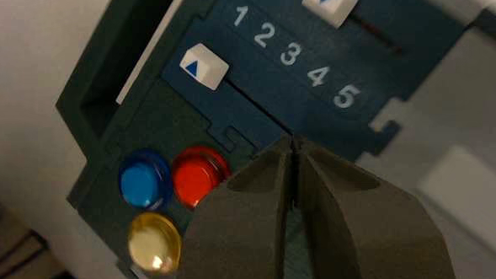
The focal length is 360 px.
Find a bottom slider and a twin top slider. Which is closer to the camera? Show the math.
Bottom slider: at (205, 67), depth ≈ 15.4 cm
Twin top slider: at (330, 0), depth ≈ 13.4 cm
Compare the depths: 13.4 < 15.4
Answer: twin top slider
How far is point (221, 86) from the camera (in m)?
0.168
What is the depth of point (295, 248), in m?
0.162
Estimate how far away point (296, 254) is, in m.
0.162
